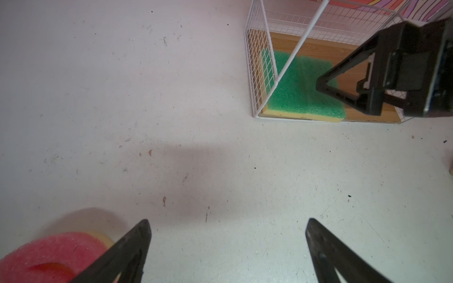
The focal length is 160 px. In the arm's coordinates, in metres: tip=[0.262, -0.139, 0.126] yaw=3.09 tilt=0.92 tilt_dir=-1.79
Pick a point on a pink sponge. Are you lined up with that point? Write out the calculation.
Pink sponge: at (49, 260)
Where the gripper would land if it went straight down: (208, 222)
Offset right in the image ≈ -0.136 m
Offset up in the image ≈ -0.025 m
Image right, in the arm's axes = (cos(yaw), sin(yaw)) = (cos(3.09), sin(3.09)) = (-0.999, 0.052)
Image up, in the arm's axes = (-sin(yaw), cos(yaw)) = (-0.052, -0.999)
Move = offset right · image right + offset up · image up = -0.136 · (-0.999, 0.052) + (-0.025) · (-0.052, -0.999) = (0.137, 0.018) m
Target = tip + move = (0.262, -0.139) + (0.137, 0.018) = (0.399, -0.121) m
Length of the move = √(0.137² + 0.018²) = 0.138 m
Lined up (within 0.02 m)? 0.138 ≥ 0.02, so no
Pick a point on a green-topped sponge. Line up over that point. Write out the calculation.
Green-topped sponge: at (296, 101)
Where the gripper would land if it went straight down: (208, 222)
Offset right in the image ≈ 0.128 m
Offset up in the image ≈ 0.160 m
Image right, in the arm's axes = (cos(yaw), sin(yaw)) = (cos(3.09), sin(3.09)) = (-0.999, 0.052)
Image up, in the arm's axes = (-sin(yaw), cos(yaw)) = (-0.052, -0.999)
Move = offset right · image right + offset up · image up = 0.128 · (-0.999, 0.052) + 0.160 · (-0.052, -0.999) = (-0.136, -0.153) m
Target = tip + move = (0.262, -0.139) + (-0.136, -0.153) = (0.126, -0.292) m
Length of the move = √((-0.136)² + (-0.153)²) = 0.205 m
Lined up before the move (within 0.02 m)? 0.205 ≥ 0.02, so no
